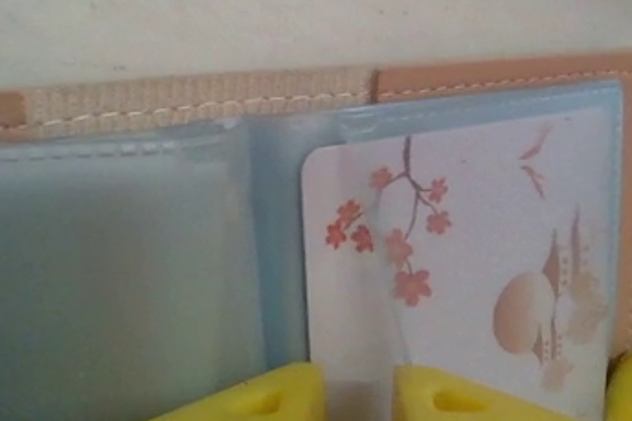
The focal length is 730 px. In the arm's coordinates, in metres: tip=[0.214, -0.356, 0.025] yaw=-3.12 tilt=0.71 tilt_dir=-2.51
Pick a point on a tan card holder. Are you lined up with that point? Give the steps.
Tan card holder: pixel (491, 81)
Spot straight below the gripper: (328, 383)
Error right in the picture ≈ 0.032 m
Error up in the picture ≈ 0.040 m
Picture right, in the arm's axes = (cos(yaw), sin(yaw)) = (cos(-3.12), sin(-3.12)) = (-1.000, -0.022)
Picture up, in the arm's axes = (-sin(yaw), cos(yaw)) = (0.022, -1.000)
Move = error right * picture right + error up * picture up = 0.032 * (-1.000, -0.022) + 0.040 * (0.022, -1.000) = (-0.031, -0.041) m
Target = tip + move = (0.214, -0.356) + (-0.031, -0.041) = (0.183, -0.397) m
Distance to move = sqrt((-0.031)^2 + (-0.041)^2) = 0.051 m
Lined up (within 0.02 m)? 0.051 >= 0.02, so no
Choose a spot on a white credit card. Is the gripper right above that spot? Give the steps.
White credit card: pixel (473, 245)
Spot straight below the gripper: (328, 383)
Error right in the picture ≈ 0.026 m
Error up in the picture ≈ 0.015 m
Picture right, in the arm's axes = (cos(yaw), sin(yaw)) = (cos(-3.12), sin(-3.12)) = (-1.000, -0.022)
Picture up, in the arm's axes = (-sin(yaw), cos(yaw)) = (0.022, -1.000)
Move = error right * picture right + error up * picture up = 0.026 * (-1.000, -0.022) + 0.015 * (0.022, -1.000) = (-0.026, -0.016) m
Target = tip + move = (0.214, -0.356) + (-0.026, -0.016) = (0.188, -0.372) m
Distance to move = sqrt((-0.026)^2 + (-0.016)^2) = 0.031 m
Lined up (within 0.02 m)? 0.031 >= 0.02, so no
